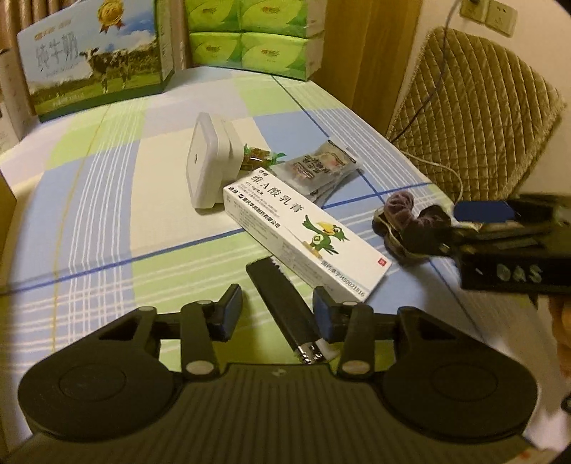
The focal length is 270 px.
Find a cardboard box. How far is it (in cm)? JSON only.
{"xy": [330, 256], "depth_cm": 16.0}
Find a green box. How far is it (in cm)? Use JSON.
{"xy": [298, 18], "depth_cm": 33.3}
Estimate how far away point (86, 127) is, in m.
0.30
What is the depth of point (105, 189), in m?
0.22
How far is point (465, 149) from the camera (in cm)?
53.0
